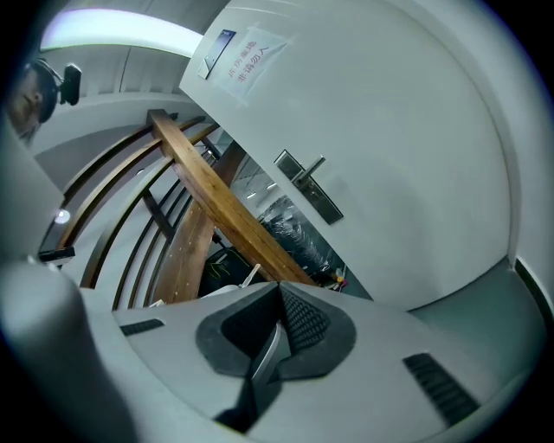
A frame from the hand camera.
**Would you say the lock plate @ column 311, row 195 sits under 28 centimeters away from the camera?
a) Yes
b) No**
b) No

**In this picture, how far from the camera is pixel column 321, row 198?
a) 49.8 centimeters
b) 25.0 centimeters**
a) 49.8 centimeters

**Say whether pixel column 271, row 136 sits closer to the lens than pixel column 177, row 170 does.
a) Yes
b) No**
a) Yes

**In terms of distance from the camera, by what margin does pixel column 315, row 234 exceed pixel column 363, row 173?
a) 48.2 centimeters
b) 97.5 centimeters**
b) 97.5 centimeters

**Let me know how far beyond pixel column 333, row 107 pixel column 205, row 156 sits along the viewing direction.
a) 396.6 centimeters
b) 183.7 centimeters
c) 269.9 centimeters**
c) 269.9 centimeters

